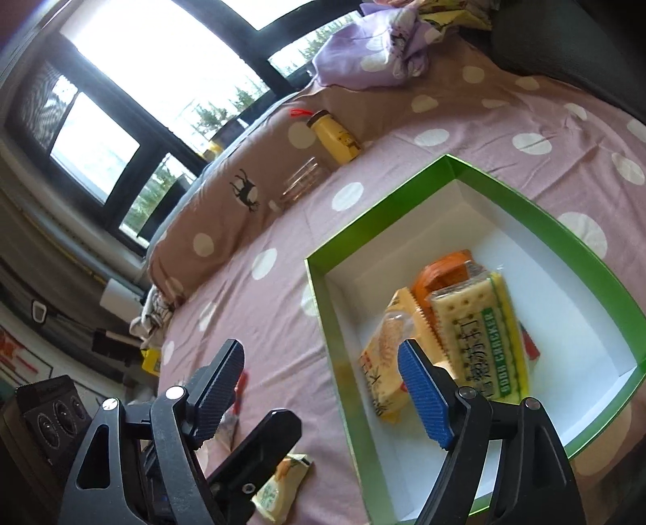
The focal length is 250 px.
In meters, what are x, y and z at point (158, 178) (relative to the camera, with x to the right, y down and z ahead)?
(-0.899, -0.539, 1.087)

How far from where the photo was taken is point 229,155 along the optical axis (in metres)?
0.582

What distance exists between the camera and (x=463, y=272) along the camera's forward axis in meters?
0.168

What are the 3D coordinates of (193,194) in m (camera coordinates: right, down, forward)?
(-0.368, -0.236, 0.624)

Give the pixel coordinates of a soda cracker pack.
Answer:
(476, 331)

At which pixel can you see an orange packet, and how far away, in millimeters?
(443, 270), 175 millimeters

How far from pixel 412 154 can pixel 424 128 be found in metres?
0.099

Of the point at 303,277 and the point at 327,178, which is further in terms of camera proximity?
the point at 327,178

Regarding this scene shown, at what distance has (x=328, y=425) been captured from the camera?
0.725ft

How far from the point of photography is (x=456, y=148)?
32.0 cm

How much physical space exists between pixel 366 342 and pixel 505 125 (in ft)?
1.397

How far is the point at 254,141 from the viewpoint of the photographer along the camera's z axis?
551 millimetres

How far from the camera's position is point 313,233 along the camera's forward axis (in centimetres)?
43.4

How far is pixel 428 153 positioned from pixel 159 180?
1.348m

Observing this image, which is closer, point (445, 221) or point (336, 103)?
point (445, 221)

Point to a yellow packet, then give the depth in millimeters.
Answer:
[387, 355], 180 millimeters

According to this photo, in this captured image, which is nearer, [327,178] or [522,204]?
[522,204]

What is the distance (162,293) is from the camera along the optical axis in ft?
2.389

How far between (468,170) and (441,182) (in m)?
0.046

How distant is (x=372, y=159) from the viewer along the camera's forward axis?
0.449 m
